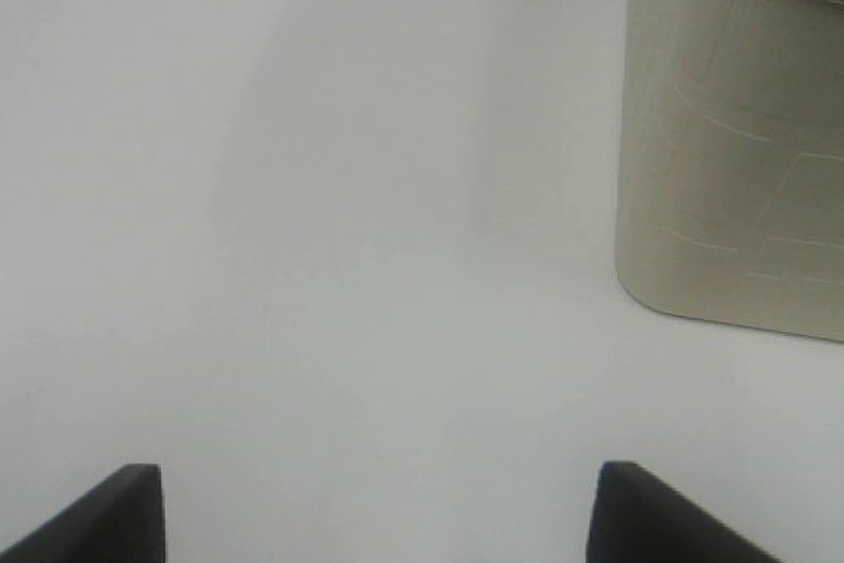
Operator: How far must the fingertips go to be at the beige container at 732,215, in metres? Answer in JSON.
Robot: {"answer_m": 0.260}
